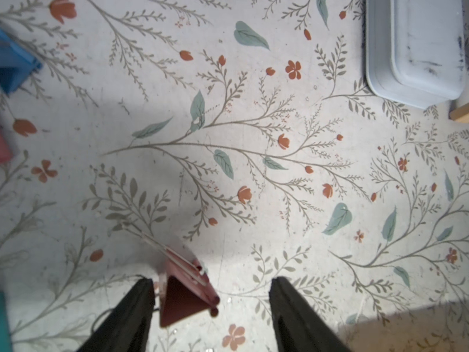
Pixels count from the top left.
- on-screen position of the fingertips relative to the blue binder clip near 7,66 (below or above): below
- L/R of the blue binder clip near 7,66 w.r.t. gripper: left
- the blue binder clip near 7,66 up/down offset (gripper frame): up: 8.9 centimeters
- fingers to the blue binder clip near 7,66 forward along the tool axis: 5.6 centimeters
